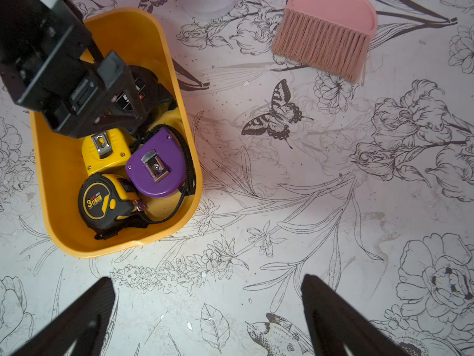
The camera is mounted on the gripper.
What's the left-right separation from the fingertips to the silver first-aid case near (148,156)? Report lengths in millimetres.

Not in this picture.

Point to the purple tape measure, then give the depth in millimetres.

(157,163), 231 mm

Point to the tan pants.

Not found.

shallow mustard-yellow plastic storage box visible?

Yes.

Find the plain yellow tape measure and give the pixel.

(105,151)

